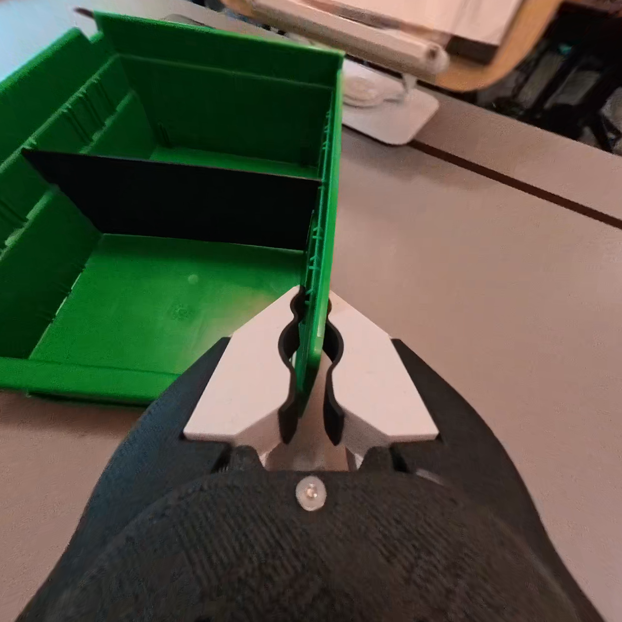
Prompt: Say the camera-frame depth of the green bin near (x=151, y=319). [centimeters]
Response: I'd say 20.5 centimeters.

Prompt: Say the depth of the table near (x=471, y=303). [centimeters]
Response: I'd say 24.4 centimeters.

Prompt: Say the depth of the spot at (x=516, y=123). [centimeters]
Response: I'd say 40.6 centimeters.

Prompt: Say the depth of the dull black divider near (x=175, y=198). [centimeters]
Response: I'd say 19.8 centimeters.

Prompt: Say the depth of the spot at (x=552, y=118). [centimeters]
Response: I'd say 141.0 centimeters.

